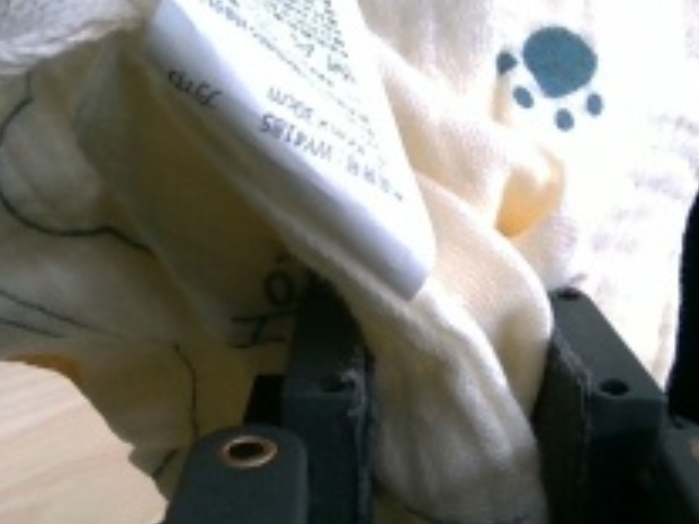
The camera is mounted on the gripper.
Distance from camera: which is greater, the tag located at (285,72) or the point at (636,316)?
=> point at (636,316)
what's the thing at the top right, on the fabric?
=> a paw print design
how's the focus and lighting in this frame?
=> It's soft and a bit blurry, with the upper right overexposed and the lower left in shadow.
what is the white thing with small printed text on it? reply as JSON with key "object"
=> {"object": "fabric label"}
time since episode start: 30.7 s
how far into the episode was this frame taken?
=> It was taken 30.7 s into the episode.
